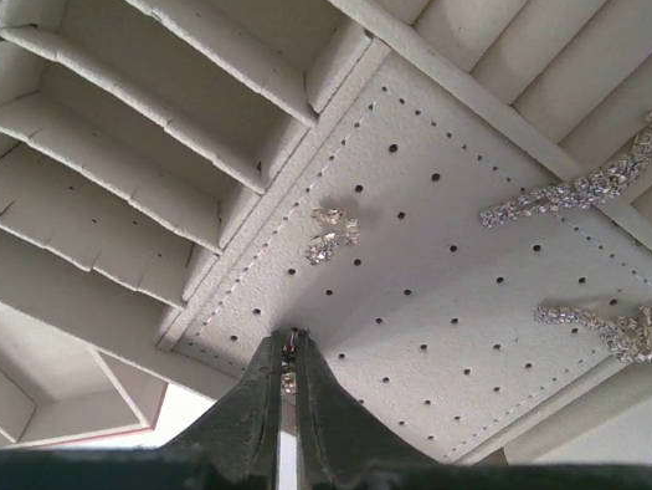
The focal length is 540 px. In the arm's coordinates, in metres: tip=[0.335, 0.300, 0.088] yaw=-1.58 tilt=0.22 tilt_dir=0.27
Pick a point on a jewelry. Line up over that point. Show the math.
Jewelry: at (581, 193)
Spot straight below the gripper: (289, 344)
Gap right in the picture ≈ 0.063 m
Gap up in the picture ≈ 0.052 m
Picture right, in the arm's axes = (cos(yaw), sin(yaw)) = (cos(-1.58), sin(-1.58)) = (-0.009, -1.000)
Picture up, in the arm's axes = (-sin(yaw), cos(yaw)) = (1.000, -0.009)
Move = gap right × picture right + gap up × picture up = 0.063 × (-0.009, -1.000) + 0.052 × (1.000, -0.009) = (0.051, -0.063) m
Goal = tip + move = (0.335, 0.300) + (0.051, -0.063) = (0.386, 0.237) m
Length of the move = √(0.051² + (-0.063)²) = 0.081 m
Lined up before the move (within 0.02 m)? 0.081 ≥ 0.02, so no
